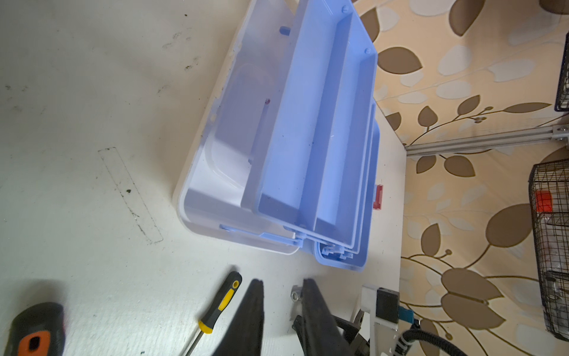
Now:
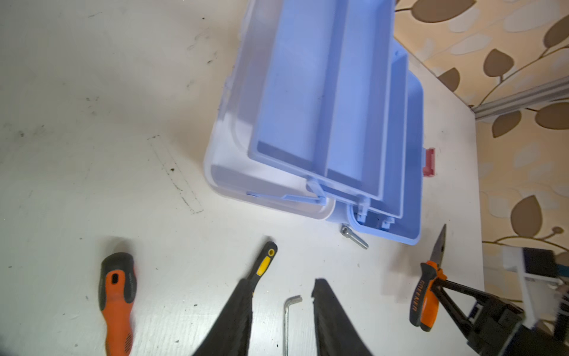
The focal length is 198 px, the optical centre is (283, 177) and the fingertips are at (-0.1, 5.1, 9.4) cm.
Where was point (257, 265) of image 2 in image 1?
[219, 299]
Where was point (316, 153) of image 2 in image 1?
[303, 200]
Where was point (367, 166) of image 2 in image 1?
[341, 212]
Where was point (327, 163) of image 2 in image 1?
[315, 215]
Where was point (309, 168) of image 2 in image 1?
[298, 219]
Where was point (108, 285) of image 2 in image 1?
[22, 353]
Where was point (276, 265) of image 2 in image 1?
[237, 295]
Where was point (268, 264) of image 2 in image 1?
[231, 297]
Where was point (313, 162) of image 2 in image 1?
[301, 211]
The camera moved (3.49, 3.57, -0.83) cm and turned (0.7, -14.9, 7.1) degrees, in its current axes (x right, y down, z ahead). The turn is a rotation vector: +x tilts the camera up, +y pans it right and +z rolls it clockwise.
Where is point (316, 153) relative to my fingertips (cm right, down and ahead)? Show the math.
In image 1: (303, 200)
Lens distortion: small
Corrected for the turn = (303, 200) rotated by (-0.7, 14.9, -7.1) degrees = (361, 198)
Shift in x = 361 - 316 = 45 px
Pixels from centre = 361 - 283 = 78 px
Depth = (focal length · move right - pixels from centre · move ahead) / shift = (198 · 3.49 - 78 · (-0.83)) / 45 = (691.02 - (-64.74)) / 45 = 755.76 / 45 = 16.8 cm
Right of the camera = (x - centre x) · depth / focal length = (316 - 283) · 16.8 / 198 = 2.8 cm
Down from the camera = (y - centre y) · depth / focal length = (153 - 177) · 16.8 / 198 = -2.0 cm
Offset = (right, down, depth) - fingertips = (2.8, -2.0, 16.8) - (-0.1, 5.1, 9.4) = (2.9, -7.1, 7.4) cm
Between the fingers? no
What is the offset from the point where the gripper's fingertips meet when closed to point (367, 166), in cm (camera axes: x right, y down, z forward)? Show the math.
In image 1: (341, 212)
Lens distortion: small
Corrected for the turn = (341, 212) rotated by (-0.7, 14.9, -7.1) degrees = (408, 207)
Shift in x = 408 - 367 = 41 px
Pixels from centre = 408 - 283 = 125 px
Depth = (focal length · move right - pixels from centre · move ahead) / shift = (198 · 3.49 - 125 · (-0.83)) / 41 = (691.02 - (-103.75)) / 41 = 794.77 / 41 = 19.4 cm
Right of the camera = (x - centre x) · depth / focal length = (367 - 283) · 19.4 / 198 = 8.2 cm
Down from the camera = (y - centre y) · depth / focal length = (166 - 177) · 19.4 / 198 = -1.1 cm
Offset = (right, down, depth) - fingertips = (8.2, -1.1, 19.4) - (-0.1, 5.1, 9.4) = (8.3, -6.2, 10.0) cm
Between the fingers? no
